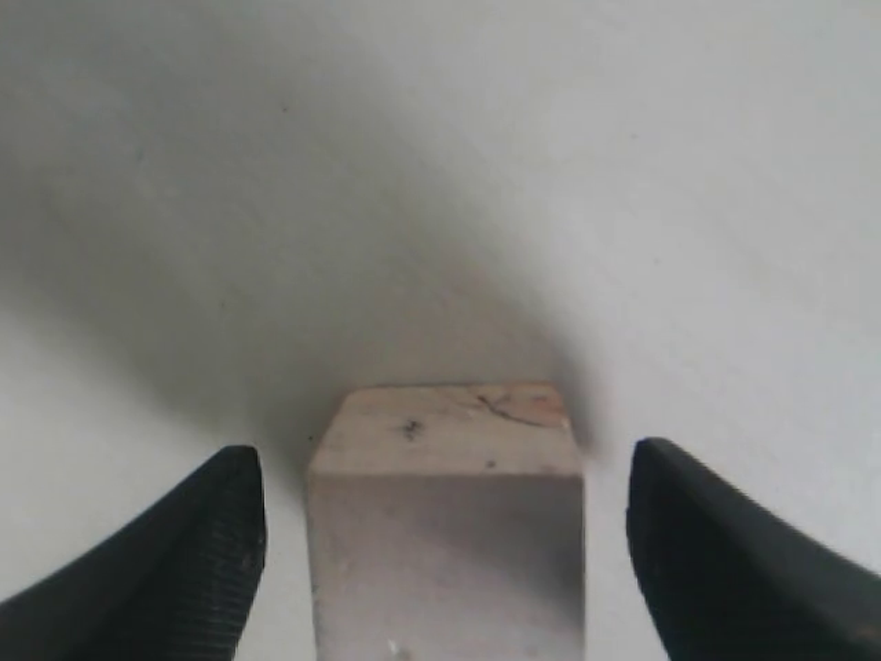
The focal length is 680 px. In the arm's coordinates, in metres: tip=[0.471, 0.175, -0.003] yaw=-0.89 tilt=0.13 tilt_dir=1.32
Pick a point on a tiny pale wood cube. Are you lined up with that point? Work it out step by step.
Tiny pale wood cube: at (446, 517)
Where the gripper would land: (447, 495)
Error right in the image ≈ 0.000 m
Error up in the image ≈ 0.008 m (measured in the arm's xy plane; from this camera angle, the point appears below the landing spot)
Image right, in the arm's axes = (cos(yaw), sin(yaw)) = (cos(-0.89), sin(-0.89)) = (0.629, -0.777)
Image up, in the arm's axes = (-sin(yaw), cos(yaw)) = (0.777, 0.629)
Move = error right × image right + error up × image up = 0.000 × (0.629, -0.777) + 0.008 × (0.777, 0.629) = (0.006, 0.005) m
Target = tip + move = (0.471, 0.175) + (0.006, 0.005) = (0.477, 0.180) m
Length of the move = √(0.006² + 0.005²) = 0.008 m
Lined up (within 0.02 m)? 0.008 < 0.02, so yes
